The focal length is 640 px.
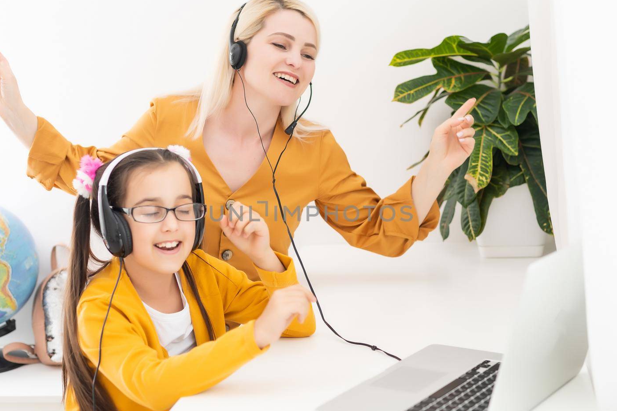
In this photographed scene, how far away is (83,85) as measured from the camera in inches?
79.5

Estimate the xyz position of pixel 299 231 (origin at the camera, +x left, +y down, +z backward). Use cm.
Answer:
(3, 9, -207)

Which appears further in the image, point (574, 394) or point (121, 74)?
point (121, 74)

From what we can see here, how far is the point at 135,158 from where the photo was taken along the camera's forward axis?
0.98 metres

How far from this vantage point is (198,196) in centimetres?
102

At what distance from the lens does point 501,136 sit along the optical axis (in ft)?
5.38

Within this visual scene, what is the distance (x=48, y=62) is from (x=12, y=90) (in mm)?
729

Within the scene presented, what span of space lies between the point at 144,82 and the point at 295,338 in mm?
1244

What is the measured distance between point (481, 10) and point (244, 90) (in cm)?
89

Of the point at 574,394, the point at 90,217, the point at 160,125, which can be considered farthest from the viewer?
the point at 160,125

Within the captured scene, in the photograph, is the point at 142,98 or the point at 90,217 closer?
the point at 90,217

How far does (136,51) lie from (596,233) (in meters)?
1.65

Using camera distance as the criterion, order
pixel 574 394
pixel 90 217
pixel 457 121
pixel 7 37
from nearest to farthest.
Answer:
1. pixel 574 394
2. pixel 90 217
3. pixel 457 121
4. pixel 7 37

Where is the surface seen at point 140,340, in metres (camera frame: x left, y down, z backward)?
(0.23, 0.18, -0.87)

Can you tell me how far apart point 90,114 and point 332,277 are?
0.97 metres

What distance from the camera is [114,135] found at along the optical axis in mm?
2034

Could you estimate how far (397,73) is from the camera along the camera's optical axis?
199 cm

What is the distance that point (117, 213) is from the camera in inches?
36.8

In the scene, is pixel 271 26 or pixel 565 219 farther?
pixel 271 26

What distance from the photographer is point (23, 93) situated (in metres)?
2.01

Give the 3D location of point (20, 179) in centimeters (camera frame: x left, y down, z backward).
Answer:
(92, -8, -204)

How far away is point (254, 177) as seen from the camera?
1440 millimetres

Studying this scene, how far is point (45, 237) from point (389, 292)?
121 centimetres
